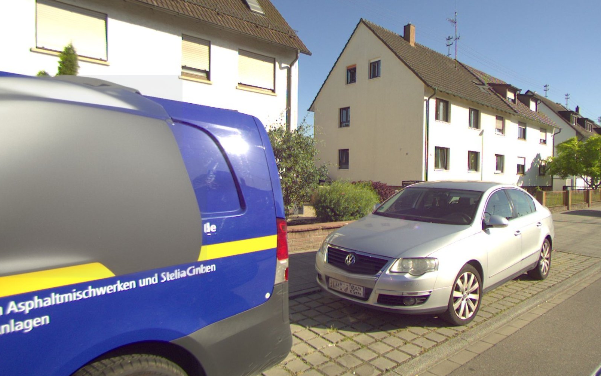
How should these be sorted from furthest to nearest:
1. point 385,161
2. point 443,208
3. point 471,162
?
point 471,162 > point 385,161 > point 443,208

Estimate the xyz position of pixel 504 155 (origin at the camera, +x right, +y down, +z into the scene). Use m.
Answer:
(15.10, -2.32, 26.79)

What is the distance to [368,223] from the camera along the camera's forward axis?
4511mm

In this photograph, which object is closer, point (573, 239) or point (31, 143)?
point (31, 143)

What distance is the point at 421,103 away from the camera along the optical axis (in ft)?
65.5

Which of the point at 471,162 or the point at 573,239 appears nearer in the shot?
the point at 573,239

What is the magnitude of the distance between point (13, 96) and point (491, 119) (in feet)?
91.1

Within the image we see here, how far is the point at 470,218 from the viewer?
13.9 ft

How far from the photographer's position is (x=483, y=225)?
14.0 feet

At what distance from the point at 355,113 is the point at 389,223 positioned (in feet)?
66.2

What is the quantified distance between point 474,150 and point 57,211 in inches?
1011

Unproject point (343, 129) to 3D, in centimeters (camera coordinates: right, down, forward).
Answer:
(294, -375, 2461)

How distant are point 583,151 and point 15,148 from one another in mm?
35785

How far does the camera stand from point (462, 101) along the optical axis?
22263 mm

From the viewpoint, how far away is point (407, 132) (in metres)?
20.8

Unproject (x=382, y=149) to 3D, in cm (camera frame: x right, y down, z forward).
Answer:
(500, -225, 2211)

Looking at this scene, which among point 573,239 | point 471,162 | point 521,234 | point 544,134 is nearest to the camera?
point 521,234

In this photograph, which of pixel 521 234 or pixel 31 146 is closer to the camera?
pixel 31 146

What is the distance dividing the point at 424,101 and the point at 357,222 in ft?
56.5

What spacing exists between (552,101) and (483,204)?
46.5 meters

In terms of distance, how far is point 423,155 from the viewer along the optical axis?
1999 cm

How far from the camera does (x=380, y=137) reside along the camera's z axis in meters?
22.2

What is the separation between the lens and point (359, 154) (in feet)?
77.3
